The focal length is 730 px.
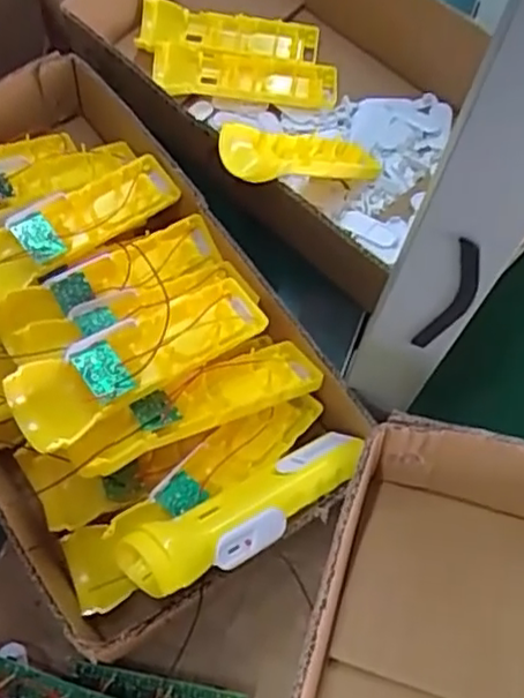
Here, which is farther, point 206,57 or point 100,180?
point 206,57

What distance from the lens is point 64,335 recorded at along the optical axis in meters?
0.45

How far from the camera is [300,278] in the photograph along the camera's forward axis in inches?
23.96

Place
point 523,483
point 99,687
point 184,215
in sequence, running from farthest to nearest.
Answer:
point 184,215 > point 99,687 > point 523,483

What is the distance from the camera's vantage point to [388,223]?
0.60m

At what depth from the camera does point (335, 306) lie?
59.5 cm

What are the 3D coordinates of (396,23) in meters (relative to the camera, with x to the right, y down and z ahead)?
(0.114, -0.277, 0.625)

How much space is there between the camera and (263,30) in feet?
2.10

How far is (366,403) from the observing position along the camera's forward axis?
47.3 cm

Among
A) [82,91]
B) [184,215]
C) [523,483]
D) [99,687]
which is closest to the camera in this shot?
[523,483]

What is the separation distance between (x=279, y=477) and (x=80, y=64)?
1.155 feet

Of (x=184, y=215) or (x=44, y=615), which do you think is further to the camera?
(x=184, y=215)

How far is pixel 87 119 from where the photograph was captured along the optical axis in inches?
23.94

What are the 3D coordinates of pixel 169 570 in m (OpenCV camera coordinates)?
(-0.048, 0.113, 0.373)

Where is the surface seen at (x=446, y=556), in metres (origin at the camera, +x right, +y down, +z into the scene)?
(0.099, 0.113, 0.409)

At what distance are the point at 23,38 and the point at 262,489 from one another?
0.67 m

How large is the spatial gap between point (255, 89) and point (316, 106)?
0.184 feet

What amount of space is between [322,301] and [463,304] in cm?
26.3

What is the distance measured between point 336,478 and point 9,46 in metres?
0.67

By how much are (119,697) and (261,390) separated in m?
0.20

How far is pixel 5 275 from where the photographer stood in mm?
496

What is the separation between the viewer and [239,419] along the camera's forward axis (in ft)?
1.50
